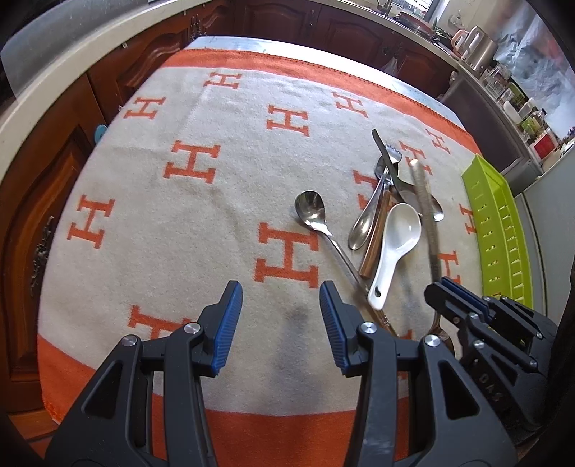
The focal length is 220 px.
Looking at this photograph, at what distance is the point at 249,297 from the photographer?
142 mm

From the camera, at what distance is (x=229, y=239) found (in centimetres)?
15.6

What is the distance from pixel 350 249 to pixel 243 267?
3.37 inches

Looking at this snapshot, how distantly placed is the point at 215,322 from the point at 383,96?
399 millimetres

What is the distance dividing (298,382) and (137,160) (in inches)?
8.96

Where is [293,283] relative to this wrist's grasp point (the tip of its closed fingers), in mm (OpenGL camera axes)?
(9, -6, -21)

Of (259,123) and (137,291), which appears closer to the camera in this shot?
(137,291)

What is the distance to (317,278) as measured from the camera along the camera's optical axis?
156 millimetres

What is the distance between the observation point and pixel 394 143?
24.6 centimetres

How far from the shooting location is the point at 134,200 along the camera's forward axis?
154 millimetres

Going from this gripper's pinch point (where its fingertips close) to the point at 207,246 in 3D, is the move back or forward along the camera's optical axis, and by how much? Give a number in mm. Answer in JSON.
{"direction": "forward", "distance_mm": 21}

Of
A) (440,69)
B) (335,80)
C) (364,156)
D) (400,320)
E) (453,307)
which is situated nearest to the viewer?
(453,307)

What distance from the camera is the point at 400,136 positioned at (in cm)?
25.7

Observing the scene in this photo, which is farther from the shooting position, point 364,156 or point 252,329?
point 364,156

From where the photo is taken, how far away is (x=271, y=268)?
0.154m

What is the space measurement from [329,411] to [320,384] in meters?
0.026

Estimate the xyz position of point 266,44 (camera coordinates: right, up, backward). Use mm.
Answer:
(-29, 361, -329)

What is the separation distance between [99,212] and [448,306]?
282 millimetres

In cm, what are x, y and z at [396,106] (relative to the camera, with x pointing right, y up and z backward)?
(19.3, 20.0, -29.7)

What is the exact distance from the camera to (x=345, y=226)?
179 millimetres

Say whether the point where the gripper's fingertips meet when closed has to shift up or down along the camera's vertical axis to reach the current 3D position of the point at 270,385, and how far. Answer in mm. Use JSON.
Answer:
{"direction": "down", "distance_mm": 71}

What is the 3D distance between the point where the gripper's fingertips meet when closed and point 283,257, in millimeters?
30

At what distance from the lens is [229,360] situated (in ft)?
0.400

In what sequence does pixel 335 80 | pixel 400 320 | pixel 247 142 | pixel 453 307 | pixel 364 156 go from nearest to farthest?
pixel 453 307 → pixel 400 320 → pixel 247 142 → pixel 364 156 → pixel 335 80

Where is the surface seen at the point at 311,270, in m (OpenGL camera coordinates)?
(0.022, -0.033, -0.158)

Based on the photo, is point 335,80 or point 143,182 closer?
point 143,182

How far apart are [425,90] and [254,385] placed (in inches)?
52.06
